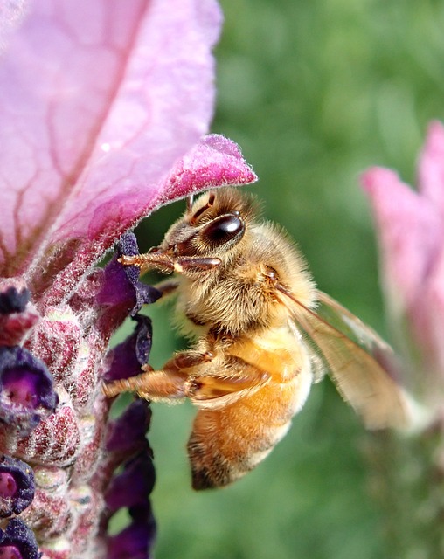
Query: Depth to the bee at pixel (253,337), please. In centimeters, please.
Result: It's roughly 6.1cm from the lens.
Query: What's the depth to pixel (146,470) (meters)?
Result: It's roughly 0.057m from the lens.
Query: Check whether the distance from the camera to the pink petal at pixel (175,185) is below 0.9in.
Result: No.
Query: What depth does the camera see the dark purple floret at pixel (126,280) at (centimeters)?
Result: The depth is 5.3cm.
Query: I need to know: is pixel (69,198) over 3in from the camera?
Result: No.
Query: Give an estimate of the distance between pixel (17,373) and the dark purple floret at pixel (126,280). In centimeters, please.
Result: 0.7cm or so.
